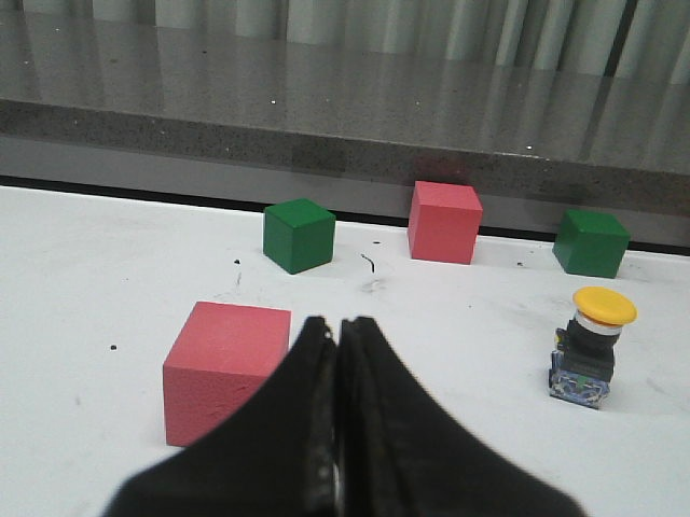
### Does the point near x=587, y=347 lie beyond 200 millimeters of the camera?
yes

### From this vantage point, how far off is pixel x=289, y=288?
It's about 460 millimeters away.

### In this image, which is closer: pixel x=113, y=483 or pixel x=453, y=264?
pixel x=113, y=483

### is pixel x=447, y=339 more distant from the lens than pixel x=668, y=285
no

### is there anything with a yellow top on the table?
Yes, on the right side.

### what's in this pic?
A white tabletop holds red and green blocks and a small dark bottle-like item with a yellow top, with dark gripper fingers in the foreground.

